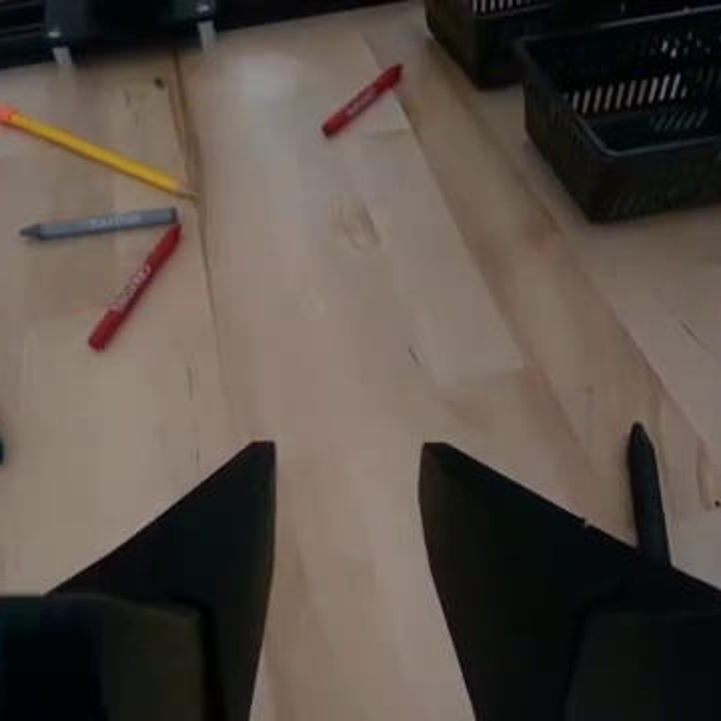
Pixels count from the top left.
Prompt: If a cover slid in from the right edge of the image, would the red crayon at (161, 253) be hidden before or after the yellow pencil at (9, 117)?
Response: before

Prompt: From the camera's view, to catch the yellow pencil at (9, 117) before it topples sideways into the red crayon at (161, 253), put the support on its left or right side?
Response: right

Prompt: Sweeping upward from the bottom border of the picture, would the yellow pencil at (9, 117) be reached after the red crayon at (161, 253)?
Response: yes

